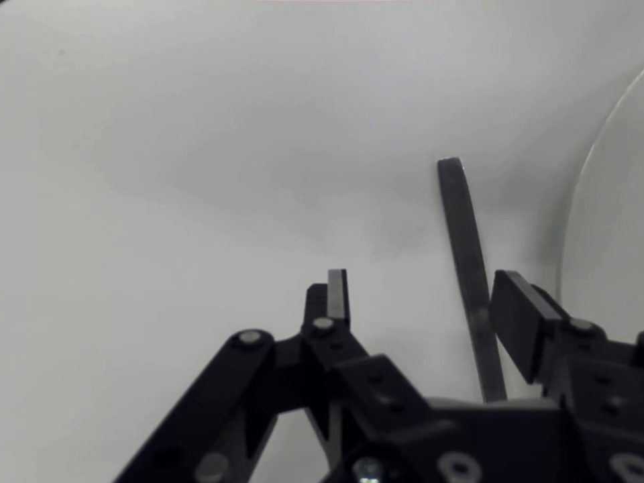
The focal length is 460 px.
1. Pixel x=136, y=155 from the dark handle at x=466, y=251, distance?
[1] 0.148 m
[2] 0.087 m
[1]
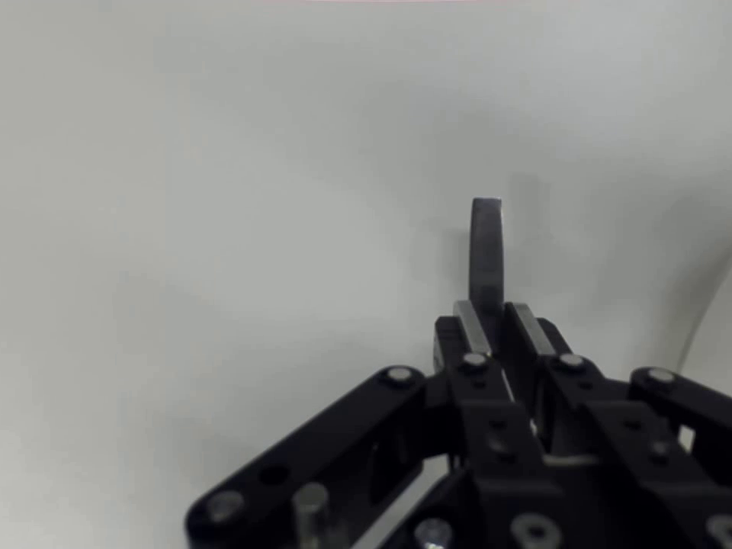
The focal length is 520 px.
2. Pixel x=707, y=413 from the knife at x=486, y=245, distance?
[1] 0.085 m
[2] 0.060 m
[1]
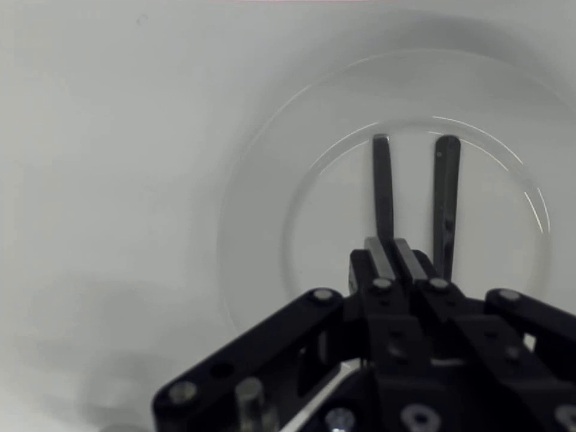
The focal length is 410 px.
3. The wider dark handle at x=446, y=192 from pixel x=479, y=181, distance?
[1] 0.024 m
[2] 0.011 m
[1]
